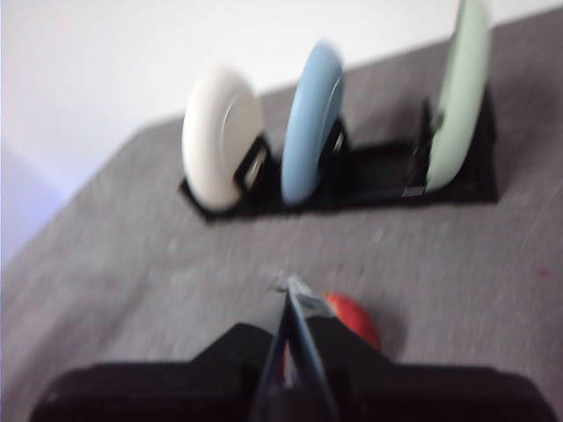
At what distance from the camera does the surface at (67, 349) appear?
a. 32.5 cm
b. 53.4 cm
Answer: b. 53.4 cm
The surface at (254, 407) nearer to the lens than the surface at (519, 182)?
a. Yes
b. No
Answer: a. Yes
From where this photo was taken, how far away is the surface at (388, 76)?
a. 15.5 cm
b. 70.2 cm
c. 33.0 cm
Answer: b. 70.2 cm
